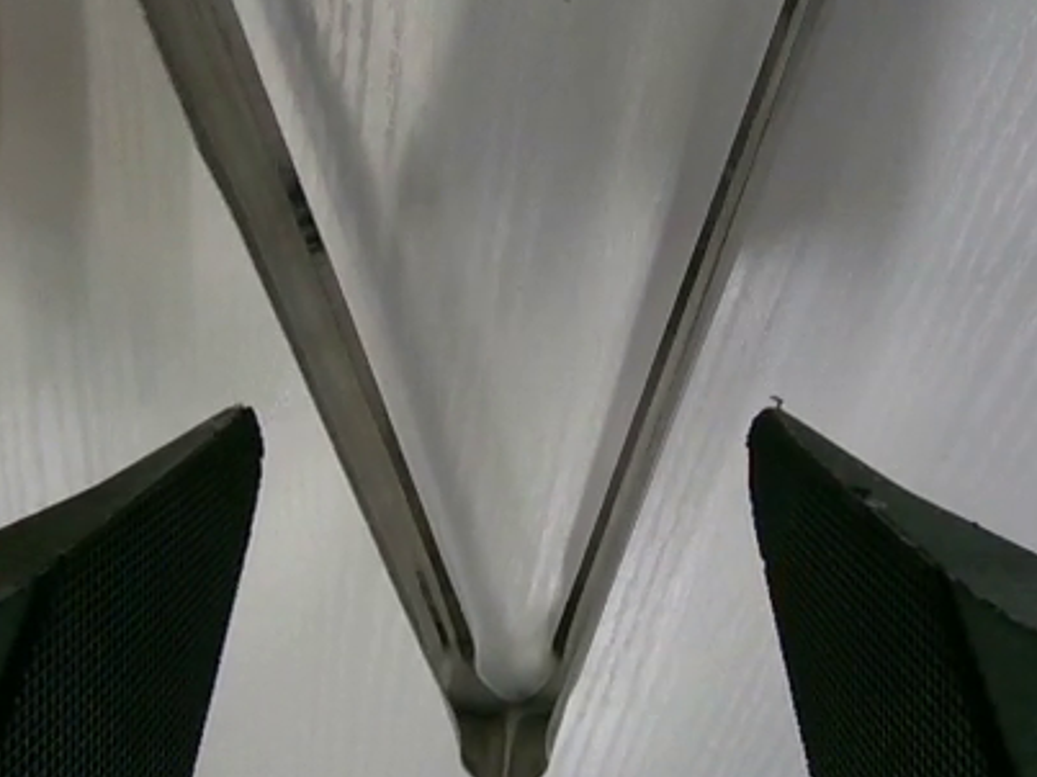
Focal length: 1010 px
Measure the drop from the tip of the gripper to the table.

~3.7 cm.

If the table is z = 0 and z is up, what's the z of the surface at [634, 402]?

~0.0 cm.

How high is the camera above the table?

~15.4 cm.

